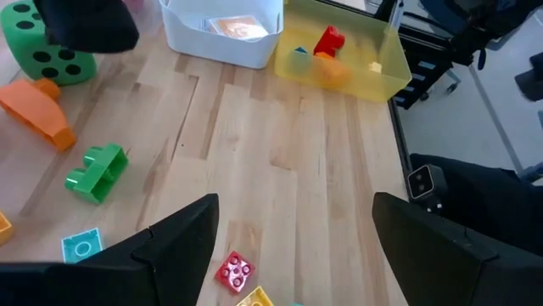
- In the wrist camera image, what side-to-side and up-down translation aligns the tool tip with the orange block at 27,98 in cm?
- 30.5 cm to the left, 0.9 cm up.
- Need the left-right offset of the red block at 232,274 wrt the fingertips. Use cm.
- 5.5 cm to the left.
- Operator here: in the gripper camera, should I jog up or down to aim at the small blue square plastic block at 81,245?
- Down.
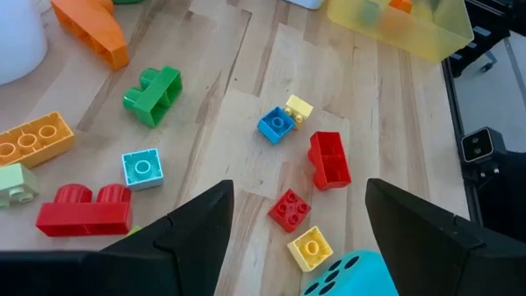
- In the wrist camera image, what side-to-side and up-down translation aligns the tool tip with the red two-stud plastic block at 73,217 in cm?
- 17.3 cm to the left, 7.9 cm down.
- Need the left-right offset of the blue block at 277,123 wrt the fingertips. Use cm.
- 1.0 cm to the left.
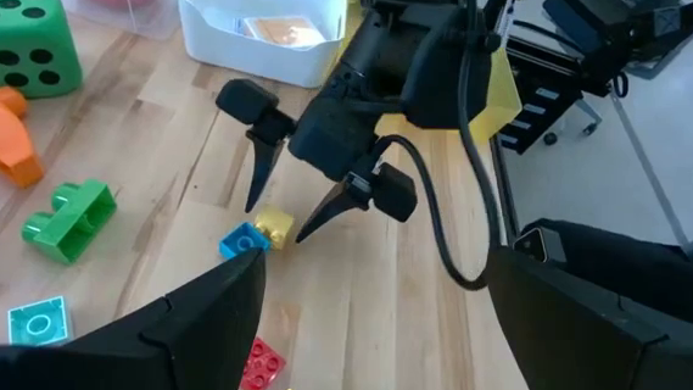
- In the wrist camera image, what side-to-side and up-down translation aligns the tool tip with the green die at 9,12 in cm?
- 30.8 cm to the left, 8.7 cm up.
